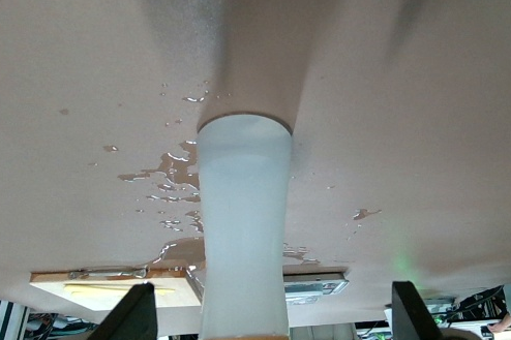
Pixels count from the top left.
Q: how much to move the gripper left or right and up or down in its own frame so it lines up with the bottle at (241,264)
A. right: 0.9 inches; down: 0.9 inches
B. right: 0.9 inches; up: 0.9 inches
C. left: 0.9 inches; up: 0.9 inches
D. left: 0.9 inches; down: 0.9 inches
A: D
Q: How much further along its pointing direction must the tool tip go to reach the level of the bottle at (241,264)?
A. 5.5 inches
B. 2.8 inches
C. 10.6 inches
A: B
